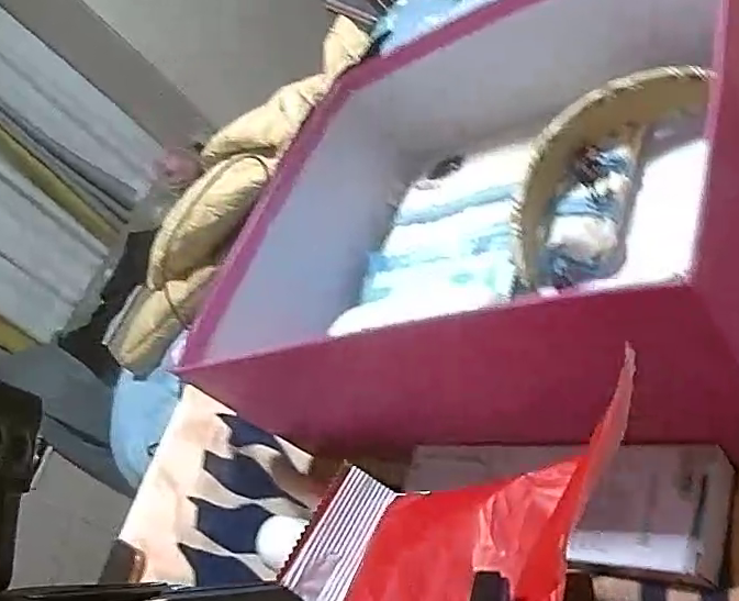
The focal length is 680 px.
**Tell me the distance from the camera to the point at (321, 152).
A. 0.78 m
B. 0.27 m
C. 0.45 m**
C

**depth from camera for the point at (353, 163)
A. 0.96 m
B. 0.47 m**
B

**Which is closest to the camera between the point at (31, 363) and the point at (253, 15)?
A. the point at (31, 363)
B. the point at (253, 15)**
A

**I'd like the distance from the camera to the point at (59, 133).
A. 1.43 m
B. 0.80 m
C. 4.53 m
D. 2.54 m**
D

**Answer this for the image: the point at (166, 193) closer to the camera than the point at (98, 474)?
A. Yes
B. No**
B

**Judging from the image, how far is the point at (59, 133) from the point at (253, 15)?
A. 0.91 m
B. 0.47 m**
A

